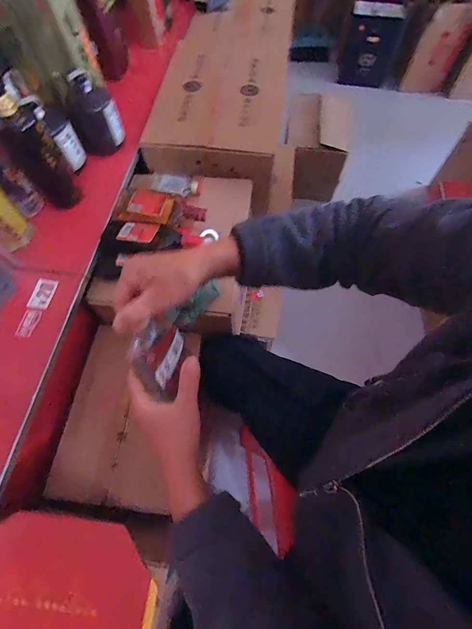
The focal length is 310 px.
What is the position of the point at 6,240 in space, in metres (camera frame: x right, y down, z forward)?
(-0.434, -0.140, 0.583)

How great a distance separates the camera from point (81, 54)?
651 mm

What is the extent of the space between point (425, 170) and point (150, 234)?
1367 mm

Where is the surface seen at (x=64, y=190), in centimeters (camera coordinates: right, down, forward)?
(-36.7, -26.5, 66.1)

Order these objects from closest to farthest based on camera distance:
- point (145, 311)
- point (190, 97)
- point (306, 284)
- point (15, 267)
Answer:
1. point (145, 311)
2. point (306, 284)
3. point (15, 267)
4. point (190, 97)

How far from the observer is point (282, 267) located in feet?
1.16

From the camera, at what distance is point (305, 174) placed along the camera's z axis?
1.43 m

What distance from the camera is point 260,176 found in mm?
772

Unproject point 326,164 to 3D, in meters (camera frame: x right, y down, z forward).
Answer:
(0.406, -0.670, 1.382)

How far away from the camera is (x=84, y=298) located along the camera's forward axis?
631 mm

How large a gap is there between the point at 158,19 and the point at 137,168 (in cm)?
51.8

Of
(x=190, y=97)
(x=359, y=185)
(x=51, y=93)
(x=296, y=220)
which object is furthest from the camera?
(x=359, y=185)

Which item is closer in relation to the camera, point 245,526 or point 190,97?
point 245,526

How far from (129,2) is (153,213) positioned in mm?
698

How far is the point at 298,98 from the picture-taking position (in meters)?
1.30

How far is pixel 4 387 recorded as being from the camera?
0.62m

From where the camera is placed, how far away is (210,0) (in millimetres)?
1003

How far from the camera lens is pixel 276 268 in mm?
355

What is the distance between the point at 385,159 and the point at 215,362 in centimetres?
131.8

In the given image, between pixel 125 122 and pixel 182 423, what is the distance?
35.55 inches

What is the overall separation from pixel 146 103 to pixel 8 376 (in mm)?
798

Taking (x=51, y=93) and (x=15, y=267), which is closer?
(x=15, y=267)

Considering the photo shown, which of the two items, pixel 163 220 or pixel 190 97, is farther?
pixel 190 97
